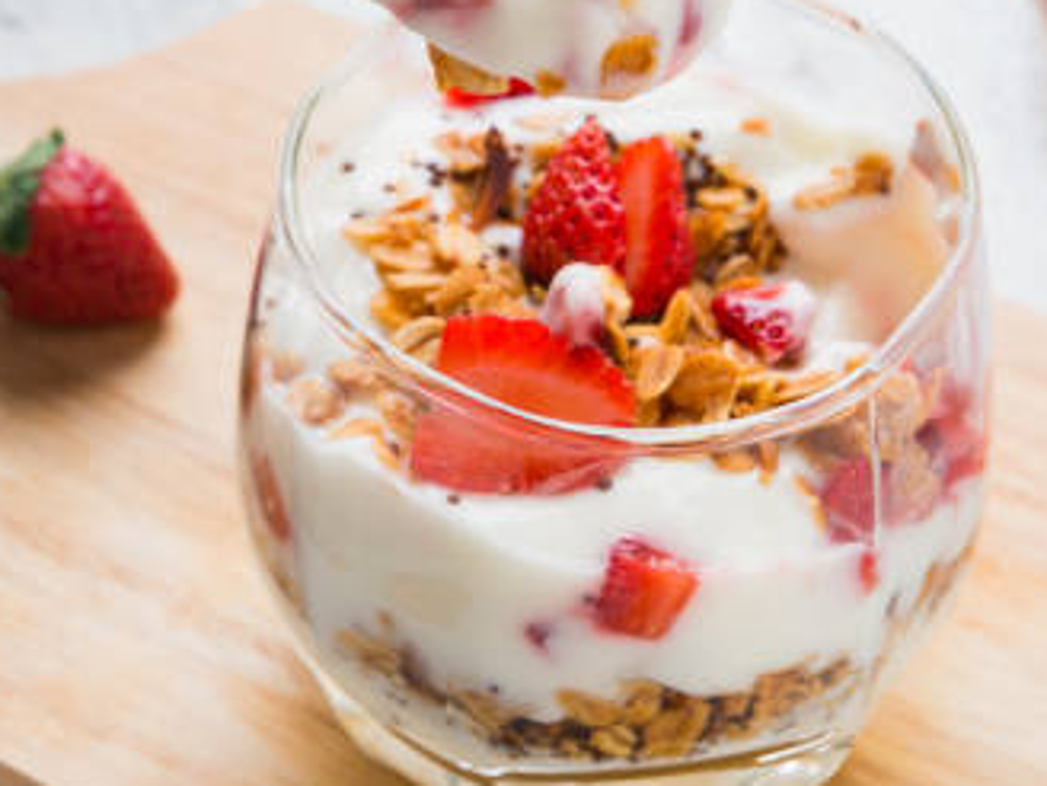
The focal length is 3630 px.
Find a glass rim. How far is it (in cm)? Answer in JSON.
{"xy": [655, 432], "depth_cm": 39.5}
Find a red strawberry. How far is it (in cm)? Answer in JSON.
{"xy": [52, 241], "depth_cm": 49.5}
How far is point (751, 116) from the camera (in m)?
0.461
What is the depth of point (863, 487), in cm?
40.5
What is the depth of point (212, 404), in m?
0.498
